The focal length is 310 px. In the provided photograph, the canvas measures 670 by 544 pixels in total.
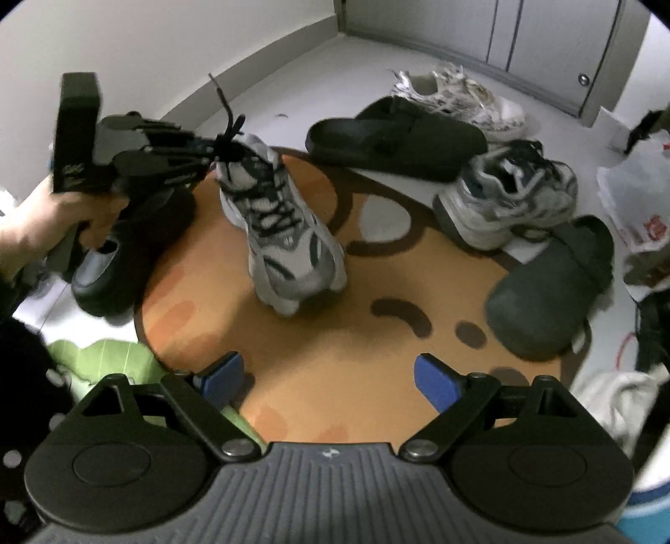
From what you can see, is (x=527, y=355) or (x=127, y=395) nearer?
(x=127, y=395)

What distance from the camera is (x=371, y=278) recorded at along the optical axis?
0.372 metres

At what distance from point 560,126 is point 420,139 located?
43.2cm

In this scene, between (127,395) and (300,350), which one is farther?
(300,350)

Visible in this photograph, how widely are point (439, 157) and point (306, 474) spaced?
431 millimetres

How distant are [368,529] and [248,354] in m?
0.330

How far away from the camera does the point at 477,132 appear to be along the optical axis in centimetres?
38.8

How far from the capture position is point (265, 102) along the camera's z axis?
0.558 m

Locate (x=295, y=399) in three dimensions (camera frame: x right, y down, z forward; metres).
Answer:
(-0.038, 0.128, 0.323)

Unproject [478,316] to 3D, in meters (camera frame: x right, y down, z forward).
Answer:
(0.177, 0.041, 0.339)

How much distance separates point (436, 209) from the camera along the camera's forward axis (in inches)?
14.53

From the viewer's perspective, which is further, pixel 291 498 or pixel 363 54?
pixel 363 54

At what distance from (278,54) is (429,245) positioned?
59.3cm

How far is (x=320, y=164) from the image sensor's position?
458 mm

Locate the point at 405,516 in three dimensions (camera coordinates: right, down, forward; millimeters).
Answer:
(12, 36, 37)

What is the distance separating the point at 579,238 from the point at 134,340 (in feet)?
1.956

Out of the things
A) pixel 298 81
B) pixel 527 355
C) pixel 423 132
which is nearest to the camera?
pixel 527 355

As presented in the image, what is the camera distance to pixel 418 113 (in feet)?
1.239

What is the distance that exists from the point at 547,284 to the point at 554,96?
0.571 m

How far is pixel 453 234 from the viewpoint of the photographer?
359mm

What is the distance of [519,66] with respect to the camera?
50.0cm

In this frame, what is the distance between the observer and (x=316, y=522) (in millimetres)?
36

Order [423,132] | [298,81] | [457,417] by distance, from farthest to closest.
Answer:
1. [298,81]
2. [423,132]
3. [457,417]
